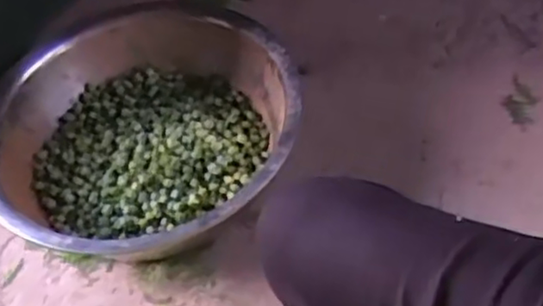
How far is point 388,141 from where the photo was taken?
3.420 feet

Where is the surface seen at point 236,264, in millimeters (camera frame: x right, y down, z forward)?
(-49, 156, 932)

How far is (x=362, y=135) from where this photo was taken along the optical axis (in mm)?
1048

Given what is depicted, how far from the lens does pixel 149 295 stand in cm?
91.8

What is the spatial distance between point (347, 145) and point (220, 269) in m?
0.284

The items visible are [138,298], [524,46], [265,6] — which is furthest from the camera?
[265,6]

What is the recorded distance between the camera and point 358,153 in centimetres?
103.5

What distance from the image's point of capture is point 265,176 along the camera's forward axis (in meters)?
0.840

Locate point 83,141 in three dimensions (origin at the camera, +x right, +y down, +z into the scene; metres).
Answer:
(-0.293, -0.018, 1.040)

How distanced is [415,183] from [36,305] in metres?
0.574

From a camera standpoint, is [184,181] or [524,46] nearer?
[184,181]

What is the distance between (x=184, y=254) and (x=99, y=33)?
382mm

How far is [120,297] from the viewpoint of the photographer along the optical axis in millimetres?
925

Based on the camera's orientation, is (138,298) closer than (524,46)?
Yes

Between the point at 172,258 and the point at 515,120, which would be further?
the point at 515,120

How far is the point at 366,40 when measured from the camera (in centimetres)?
127.2

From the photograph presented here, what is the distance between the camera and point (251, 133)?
1.026 meters

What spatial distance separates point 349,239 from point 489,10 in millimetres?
891

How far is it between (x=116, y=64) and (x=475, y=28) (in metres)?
0.648

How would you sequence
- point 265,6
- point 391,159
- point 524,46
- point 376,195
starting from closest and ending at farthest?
point 376,195 → point 391,159 → point 524,46 → point 265,6

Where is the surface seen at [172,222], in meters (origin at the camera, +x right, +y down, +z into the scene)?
(-0.139, 0.099, 0.940)

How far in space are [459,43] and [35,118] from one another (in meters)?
0.734

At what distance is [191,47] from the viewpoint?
107.9cm
